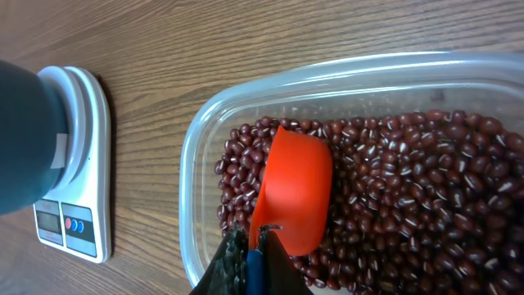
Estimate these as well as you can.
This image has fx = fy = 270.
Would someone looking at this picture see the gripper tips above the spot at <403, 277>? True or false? true
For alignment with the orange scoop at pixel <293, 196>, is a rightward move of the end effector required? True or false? true
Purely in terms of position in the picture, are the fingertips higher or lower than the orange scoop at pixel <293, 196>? lower
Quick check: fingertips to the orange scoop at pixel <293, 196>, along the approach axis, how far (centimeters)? approximately 2.2 centimeters
